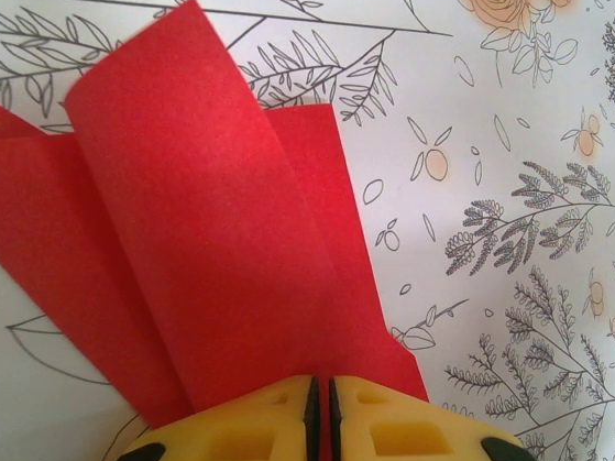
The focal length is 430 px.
### How far off is the paper at [201, 248] from whoever took this picture? Use inches. Return JSON.
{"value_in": 3.1}

### Along the viewing direction, how far away is point [398, 339]? Use inches. Return JSON.
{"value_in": 4.4}

### Along the viewing direction, how far away is point [320, 110]? Use inches. Return JSON.
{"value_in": 4.0}

### Between point [96, 183] and the paper at [201, 248], what's the distance? Use inches. Return JSON.
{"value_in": 0.8}

### Calculate the distance from point [141, 435] to point [184, 300]. Use inches. Return JSON.
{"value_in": 1.0}

### Of the two, point [520, 21] and point [105, 321], which one is farther back? Return JSON.
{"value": "point [520, 21]"}

### how far apart point [105, 321] and point [398, 339]
Use inches. Return JSON.
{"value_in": 2.8}

